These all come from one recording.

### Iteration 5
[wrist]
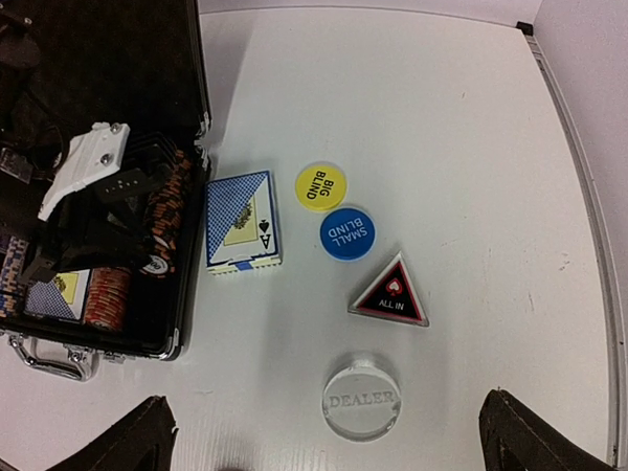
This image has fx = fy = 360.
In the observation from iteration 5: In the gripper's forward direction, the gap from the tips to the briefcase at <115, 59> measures 0.288 metres.
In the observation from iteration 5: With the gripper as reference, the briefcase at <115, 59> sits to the left.

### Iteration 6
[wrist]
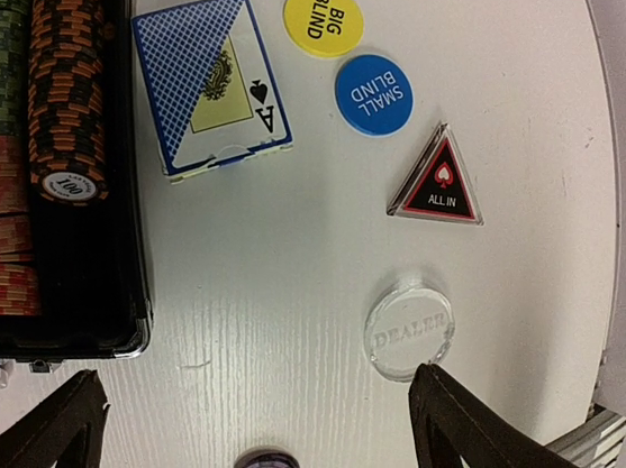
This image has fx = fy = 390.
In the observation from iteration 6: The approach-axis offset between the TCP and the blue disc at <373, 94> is 0.160 metres.

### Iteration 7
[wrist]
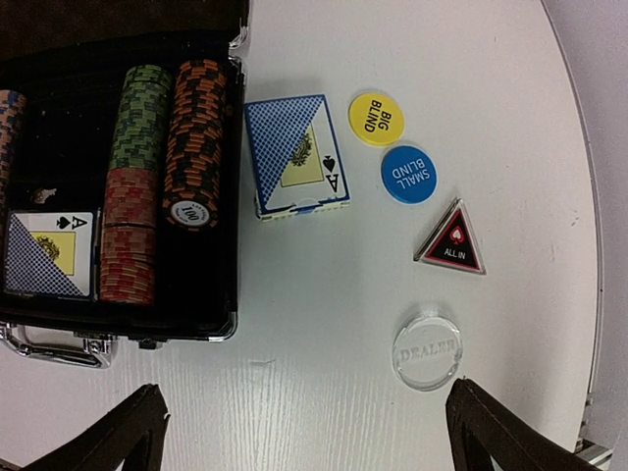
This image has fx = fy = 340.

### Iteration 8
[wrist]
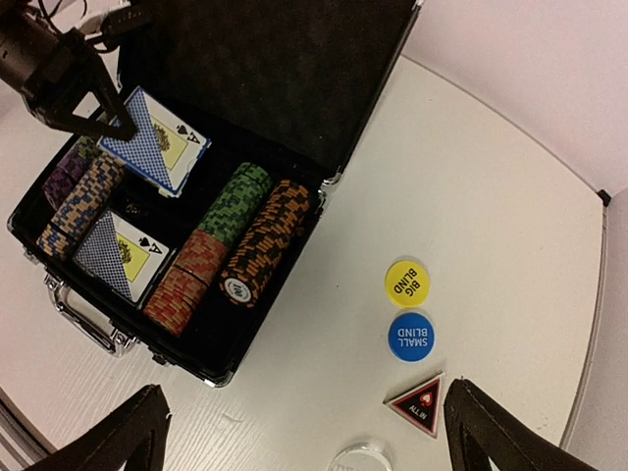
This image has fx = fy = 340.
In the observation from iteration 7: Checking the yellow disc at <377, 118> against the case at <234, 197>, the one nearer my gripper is the case.
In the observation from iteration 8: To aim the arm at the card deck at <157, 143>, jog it 0.134 metres to the left and 0.040 metres up.
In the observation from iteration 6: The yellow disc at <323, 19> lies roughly 0.204 metres from the fingertips.
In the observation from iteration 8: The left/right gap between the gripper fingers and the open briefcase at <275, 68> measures 0.026 metres to the left.
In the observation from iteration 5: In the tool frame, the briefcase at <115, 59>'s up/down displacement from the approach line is 0.122 metres up.
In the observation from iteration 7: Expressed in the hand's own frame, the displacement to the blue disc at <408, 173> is 0.087 metres to the right, 0.014 metres up and 0.203 metres forward.
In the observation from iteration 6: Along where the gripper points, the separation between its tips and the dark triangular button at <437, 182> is 0.139 metres.
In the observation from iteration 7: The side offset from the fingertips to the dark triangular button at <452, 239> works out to 0.124 metres to the right.
